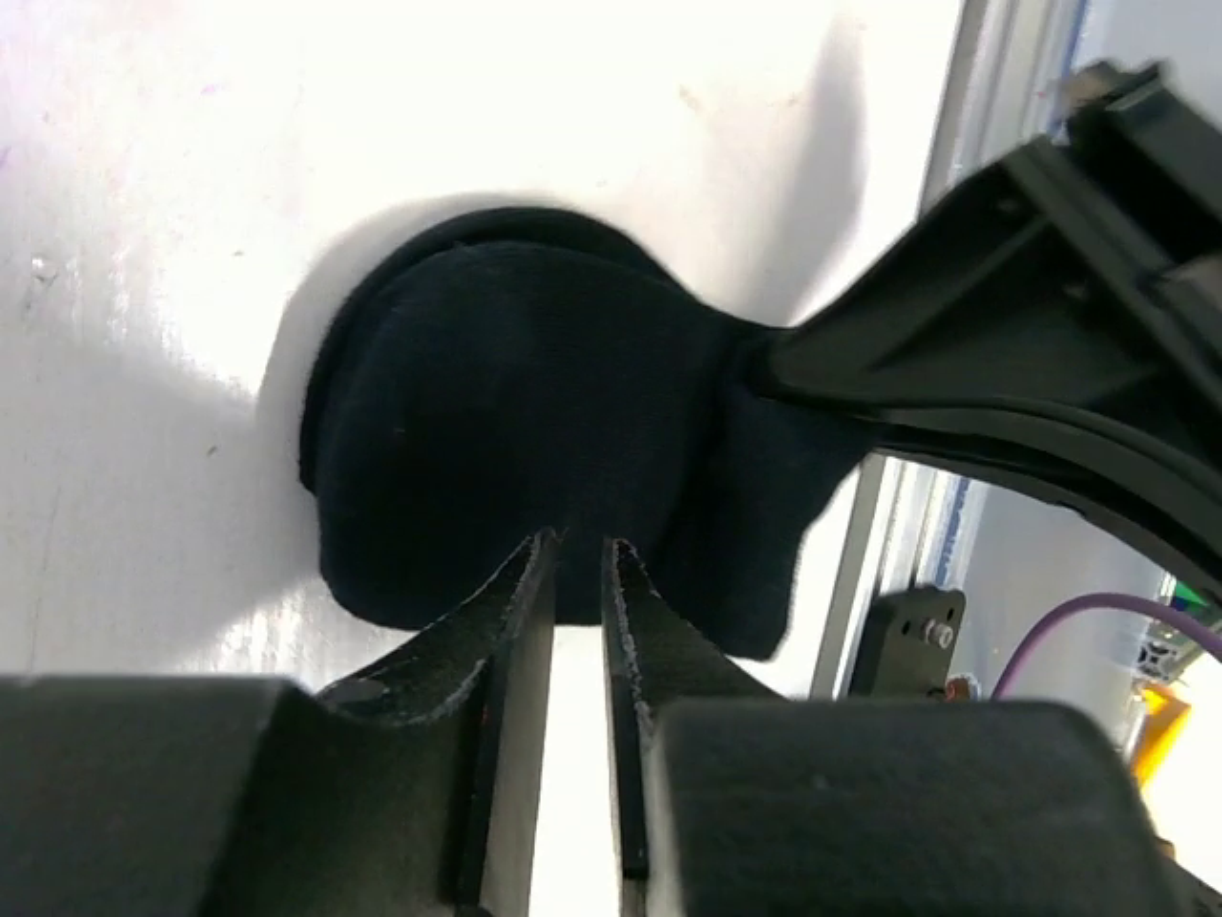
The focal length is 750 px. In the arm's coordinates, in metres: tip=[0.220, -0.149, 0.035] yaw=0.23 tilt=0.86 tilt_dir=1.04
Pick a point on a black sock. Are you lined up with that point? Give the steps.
Black sock: at (516, 383)
Where the gripper would land, going straight down: (518, 519)
Offset right in the picture ≈ -0.001 m
Offset up in the picture ≈ 0.031 m
Picture right, in the arm's axes = (cos(yaw), sin(yaw)) = (cos(0.23), sin(0.23)) = (0.974, 0.228)
Picture up, in the arm's axes = (-sin(yaw), cos(yaw)) = (-0.228, 0.974)
Move = offset right · picture right + offset up · picture up = -0.001 · (0.974, 0.228) + 0.031 · (-0.228, 0.974) = (-0.008, 0.030) m
New position = tip + move = (0.220, -0.149) + (-0.008, 0.030) = (0.212, -0.119) m
Distance to move = √((-0.008)² + 0.030²) = 0.031 m
Lined up (within 0.02 m)? 0.031 ≥ 0.02, so no
